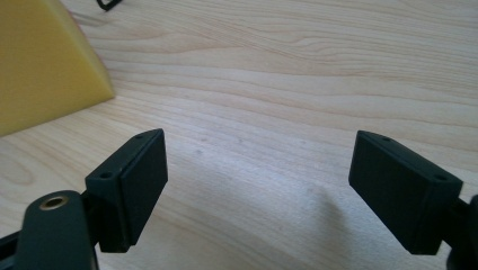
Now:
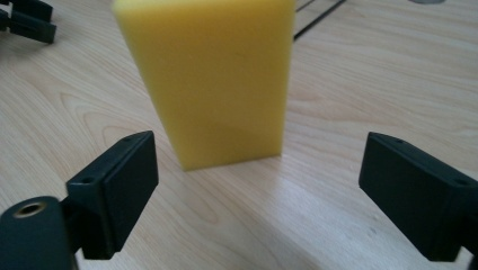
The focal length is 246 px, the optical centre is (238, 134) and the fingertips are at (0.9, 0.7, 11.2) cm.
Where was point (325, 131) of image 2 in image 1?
[166, 64]
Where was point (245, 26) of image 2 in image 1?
out of view
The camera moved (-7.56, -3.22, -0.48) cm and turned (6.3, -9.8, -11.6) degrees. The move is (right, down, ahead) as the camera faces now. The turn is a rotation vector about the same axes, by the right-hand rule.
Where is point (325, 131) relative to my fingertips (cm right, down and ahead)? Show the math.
Match in image 1: (166, 64)
Lens distortion: small
With the camera's turn undone = (166, 64) rotated by (-6.3, 9.8, 11.6) degrees = (223, 86)
Disparity in x = 223 − 325 = -102 px
Pixels from centre = 223 − 238 = -15 px
Depth = (focal length × move right − pixels from centre × move ahead) / disparity = (246 × (-7.56) − (-15) × (-0.48)) / (-102) = (-1859.76 − 7.2) / (-102) = -1866.96 / (-102) = 18.3 cm
Right of the camera = (x − centre x) × depth / focal length = (325 − 238) × 18.3 / 246 = 6.5 cm
Down from the camera = (y − centre y) × depth / focal length = (131 − 134) × 18.3 / 246 = -0.2 cm
Offset = (right, down, depth) − fingertips = (6.5, -0.2, 18.3) − (0.9, 0.7, 11.2) = (5.6, -0.9, 7.1) cm
Would closing now pinch that exact spot? no
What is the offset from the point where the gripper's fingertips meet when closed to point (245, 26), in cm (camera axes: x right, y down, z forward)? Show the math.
Match in image 1: out of view, so can't triangulate
Depth ≈ 9.7 cm
Right of the camera = (x − centre x) × depth / focal length = (245 − 238) × 9.7 / 246 = 0.3 cm
Down from the camera = (y − centre y) × depth / focal length = (26 − 134) × 9.7 / 246 = -4.3 cm
Offset = (right, down, depth) − fingertips = (0.3, -4.3, 9.7) − (0.9, 0.7, 11.2) = (-0.6, -5.0, -1.5) cm
Would closing now pinch that exact spot? no
